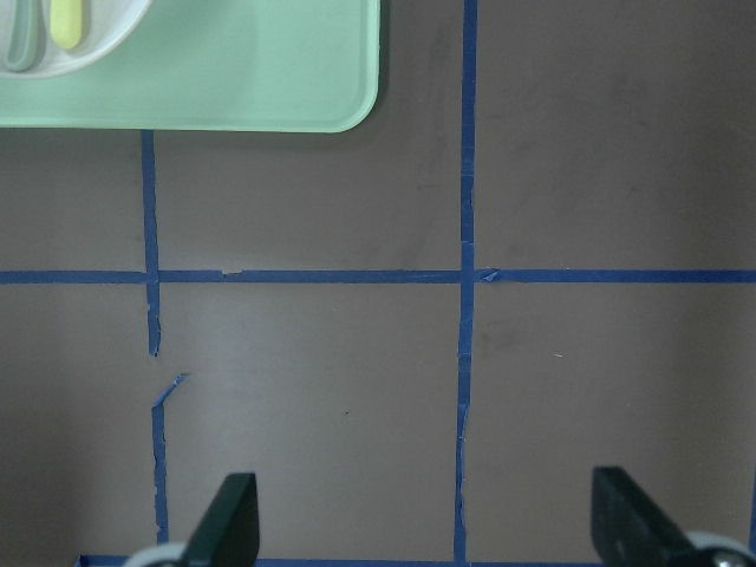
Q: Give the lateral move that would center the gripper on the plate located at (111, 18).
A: Estimate: 0.211 metres to the left.
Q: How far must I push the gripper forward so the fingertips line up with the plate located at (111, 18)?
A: Around 0.262 metres forward.
